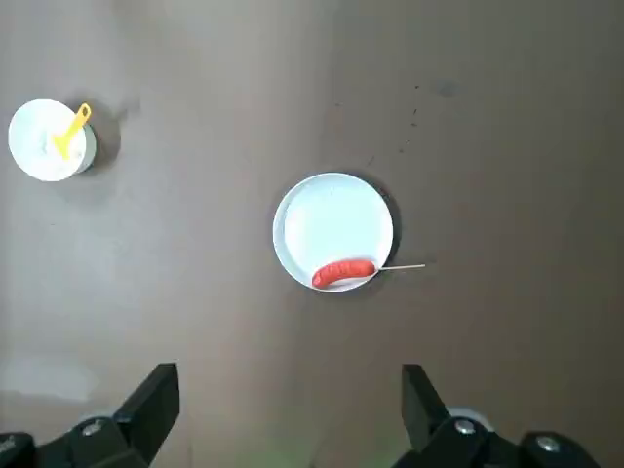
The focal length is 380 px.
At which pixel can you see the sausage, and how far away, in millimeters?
(343, 274), 576 millimeters

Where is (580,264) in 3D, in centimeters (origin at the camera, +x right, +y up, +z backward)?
(41.8, -4.5, -58.5)

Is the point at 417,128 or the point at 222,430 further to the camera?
the point at 222,430

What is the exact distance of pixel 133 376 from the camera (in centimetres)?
64.7

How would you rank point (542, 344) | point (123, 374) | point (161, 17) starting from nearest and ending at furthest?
point (161, 17), point (542, 344), point (123, 374)

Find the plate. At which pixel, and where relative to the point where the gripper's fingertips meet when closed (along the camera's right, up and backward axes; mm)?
(331, 224), offset (36, 72, -436)

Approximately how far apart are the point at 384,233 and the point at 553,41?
369 millimetres

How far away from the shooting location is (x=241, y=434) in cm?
65.1

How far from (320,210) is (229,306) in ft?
0.72

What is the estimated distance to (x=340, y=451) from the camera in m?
0.65

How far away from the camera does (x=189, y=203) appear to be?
0.60 meters

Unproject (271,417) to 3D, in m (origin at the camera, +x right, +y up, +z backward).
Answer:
(-0.072, -0.312, -0.644)

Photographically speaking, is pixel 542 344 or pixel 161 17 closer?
pixel 161 17

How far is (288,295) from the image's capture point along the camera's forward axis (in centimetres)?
61.5

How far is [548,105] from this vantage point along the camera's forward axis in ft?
1.83

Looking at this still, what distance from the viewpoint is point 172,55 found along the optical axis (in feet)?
1.88

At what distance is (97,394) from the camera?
25.76 inches

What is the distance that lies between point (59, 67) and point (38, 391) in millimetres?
548

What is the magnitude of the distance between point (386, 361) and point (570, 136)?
1.467 feet
